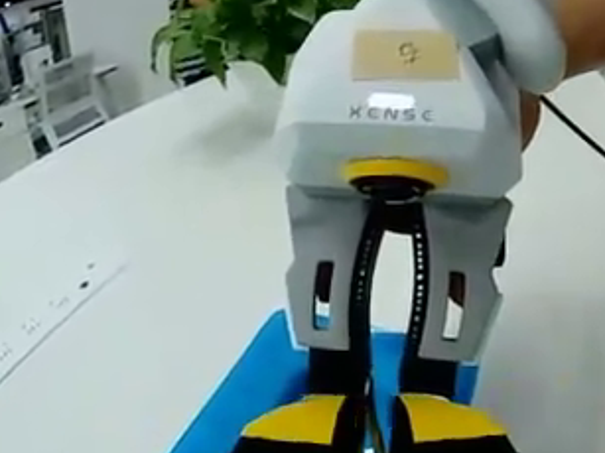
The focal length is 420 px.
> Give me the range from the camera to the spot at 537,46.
Around 3.3 in.
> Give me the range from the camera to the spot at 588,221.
Around 13.8 in.
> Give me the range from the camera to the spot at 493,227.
Around 5.6 in.
